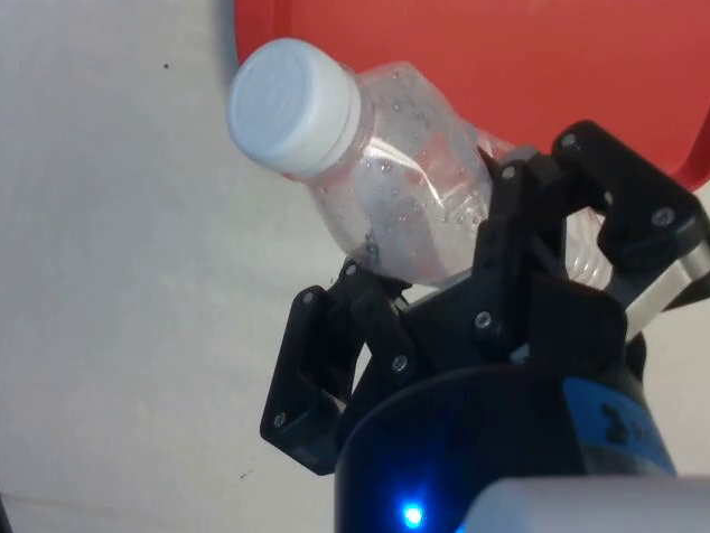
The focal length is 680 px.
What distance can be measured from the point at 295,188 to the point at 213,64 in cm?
10.6

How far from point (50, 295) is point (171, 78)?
0.654 ft

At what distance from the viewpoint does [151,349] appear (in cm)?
57.2

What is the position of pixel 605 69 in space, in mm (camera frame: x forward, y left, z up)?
(492, -178, 140)

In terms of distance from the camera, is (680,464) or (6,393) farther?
(680,464)

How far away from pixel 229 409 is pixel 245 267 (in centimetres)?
15.7

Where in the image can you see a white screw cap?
(290, 108)

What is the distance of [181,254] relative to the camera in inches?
20.68

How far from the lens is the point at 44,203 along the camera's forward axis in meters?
0.49

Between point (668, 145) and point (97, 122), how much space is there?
1.380 feet

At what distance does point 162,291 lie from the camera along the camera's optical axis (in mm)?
541

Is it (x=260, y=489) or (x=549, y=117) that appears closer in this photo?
(x=549, y=117)

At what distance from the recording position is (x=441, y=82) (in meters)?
0.48

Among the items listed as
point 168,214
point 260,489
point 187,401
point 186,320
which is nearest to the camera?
point 168,214

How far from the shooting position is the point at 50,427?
603 mm

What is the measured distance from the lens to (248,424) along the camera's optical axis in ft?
2.09

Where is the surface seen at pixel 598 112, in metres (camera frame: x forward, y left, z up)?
(0.510, -0.181, 0.114)

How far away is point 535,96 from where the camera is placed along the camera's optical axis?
1.625 ft
